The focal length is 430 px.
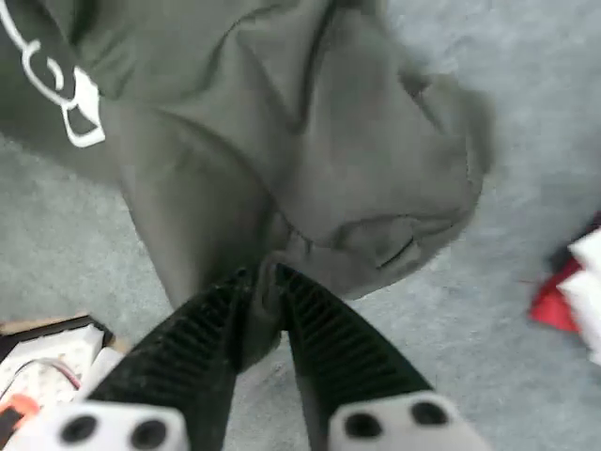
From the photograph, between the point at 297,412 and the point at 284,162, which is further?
the point at 297,412

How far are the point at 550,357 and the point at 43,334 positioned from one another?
303mm

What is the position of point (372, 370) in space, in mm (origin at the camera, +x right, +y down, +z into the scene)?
(16, 32, 90)

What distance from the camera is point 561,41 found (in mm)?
199

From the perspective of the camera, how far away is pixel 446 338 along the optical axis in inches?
10.19

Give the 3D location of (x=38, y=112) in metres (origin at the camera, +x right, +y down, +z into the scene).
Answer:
(-0.122, -0.051, 0.203)

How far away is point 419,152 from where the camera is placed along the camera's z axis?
0.20 meters

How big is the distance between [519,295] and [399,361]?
0.619 ft

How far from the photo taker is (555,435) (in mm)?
294

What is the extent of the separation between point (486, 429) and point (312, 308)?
0.806ft

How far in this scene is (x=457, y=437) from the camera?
0.237ft

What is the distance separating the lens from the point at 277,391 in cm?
26.8

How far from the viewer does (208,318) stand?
0.11 m

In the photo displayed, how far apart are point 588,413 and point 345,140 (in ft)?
0.85

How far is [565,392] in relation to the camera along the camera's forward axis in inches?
10.96

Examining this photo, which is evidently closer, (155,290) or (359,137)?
(359,137)

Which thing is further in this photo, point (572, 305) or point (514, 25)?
point (572, 305)

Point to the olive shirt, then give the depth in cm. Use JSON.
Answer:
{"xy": [357, 160], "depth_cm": 20.0}
